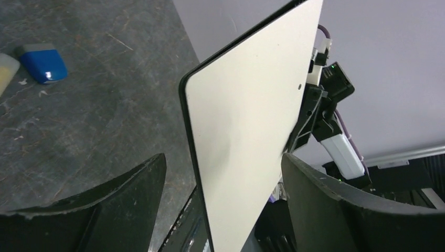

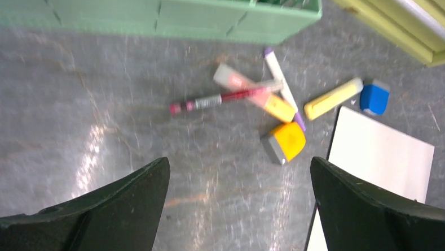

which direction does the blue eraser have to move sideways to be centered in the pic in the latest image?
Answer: Left.
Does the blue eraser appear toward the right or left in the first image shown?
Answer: Left.
